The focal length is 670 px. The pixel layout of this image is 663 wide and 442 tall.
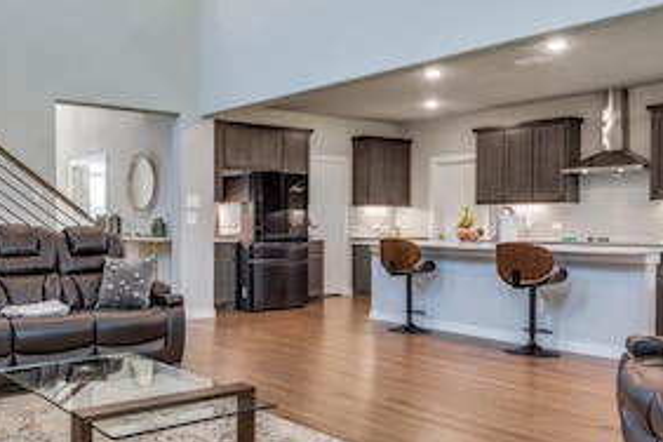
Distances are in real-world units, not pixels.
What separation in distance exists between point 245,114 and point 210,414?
6290 millimetres

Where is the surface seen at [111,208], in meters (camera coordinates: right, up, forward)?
(-3.04, 0.18, 8.90)

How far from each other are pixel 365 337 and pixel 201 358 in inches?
69.2

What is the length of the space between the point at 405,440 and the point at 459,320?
3359 mm

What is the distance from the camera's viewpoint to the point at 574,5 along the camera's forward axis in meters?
4.56

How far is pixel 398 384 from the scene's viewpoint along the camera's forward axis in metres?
4.65

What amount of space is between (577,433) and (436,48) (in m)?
2.89

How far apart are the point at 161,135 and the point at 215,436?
5.00 metres

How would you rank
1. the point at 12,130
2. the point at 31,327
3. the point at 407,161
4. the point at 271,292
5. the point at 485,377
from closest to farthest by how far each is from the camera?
the point at 31,327
the point at 485,377
the point at 12,130
the point at 271,292
the point at 407,161

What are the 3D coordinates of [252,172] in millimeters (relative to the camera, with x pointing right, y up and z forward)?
(-1010, 590, 8273)

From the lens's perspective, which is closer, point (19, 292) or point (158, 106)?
point (19, 292)

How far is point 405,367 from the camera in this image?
5157 millimetres

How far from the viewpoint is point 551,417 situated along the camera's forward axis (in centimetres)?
403

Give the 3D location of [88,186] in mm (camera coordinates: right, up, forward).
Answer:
(-3658, 512, 9634)

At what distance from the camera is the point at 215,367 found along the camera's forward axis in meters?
4.96

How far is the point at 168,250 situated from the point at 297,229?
72.1 inches

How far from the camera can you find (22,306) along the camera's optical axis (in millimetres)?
4516

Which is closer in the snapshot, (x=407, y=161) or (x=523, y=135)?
(x=523, y=135)

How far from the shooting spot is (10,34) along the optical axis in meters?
6.13

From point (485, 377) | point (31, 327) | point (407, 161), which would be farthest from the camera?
point (407, 161)

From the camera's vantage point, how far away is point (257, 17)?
6819 millimetres

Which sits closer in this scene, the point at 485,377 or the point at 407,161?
the point at 485,377

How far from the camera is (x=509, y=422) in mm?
3904
